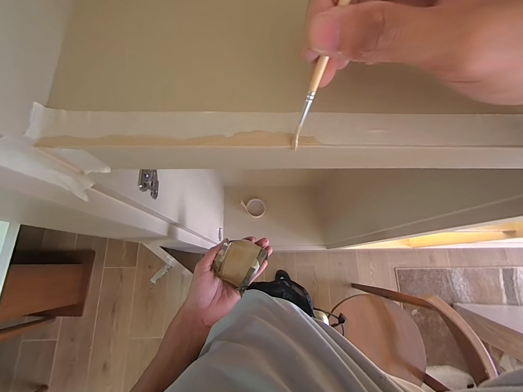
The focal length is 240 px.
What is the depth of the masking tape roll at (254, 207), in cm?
108.5
